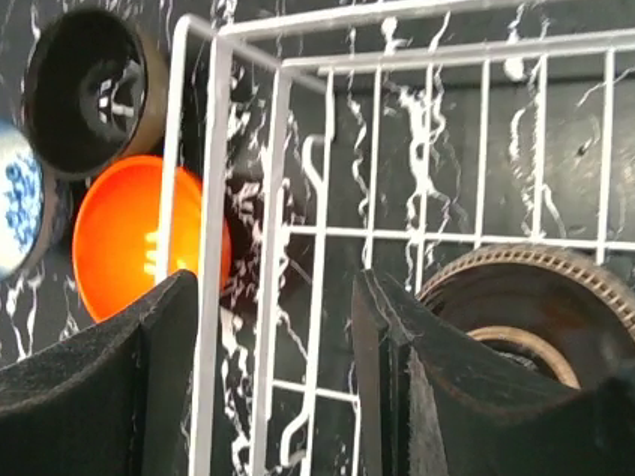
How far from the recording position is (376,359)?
0.118 metres

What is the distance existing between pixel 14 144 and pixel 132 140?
0.485 feet

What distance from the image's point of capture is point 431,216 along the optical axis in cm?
32.9

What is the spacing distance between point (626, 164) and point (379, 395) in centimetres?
23.0

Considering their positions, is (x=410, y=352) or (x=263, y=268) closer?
(x=410, y=352)

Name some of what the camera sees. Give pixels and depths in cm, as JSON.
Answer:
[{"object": "racked bowl", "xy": [547, 299], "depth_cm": 21.8}]

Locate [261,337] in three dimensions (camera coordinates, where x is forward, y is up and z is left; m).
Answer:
(0.314, -0.052, 0.029)

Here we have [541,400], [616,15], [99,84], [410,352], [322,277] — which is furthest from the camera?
[99,84]

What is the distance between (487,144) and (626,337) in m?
0.136

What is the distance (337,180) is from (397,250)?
0.181 feet

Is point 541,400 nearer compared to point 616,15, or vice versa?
point 541,400

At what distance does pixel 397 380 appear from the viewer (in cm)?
9.6

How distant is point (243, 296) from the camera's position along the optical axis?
38.5cm

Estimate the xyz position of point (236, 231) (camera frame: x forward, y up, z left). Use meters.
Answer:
(0.387, 0.004, 0.053)

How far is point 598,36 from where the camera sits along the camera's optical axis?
0.789 feet

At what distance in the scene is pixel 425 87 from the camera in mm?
329

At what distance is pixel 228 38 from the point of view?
25.9cm

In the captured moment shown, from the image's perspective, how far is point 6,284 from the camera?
490 millimetres
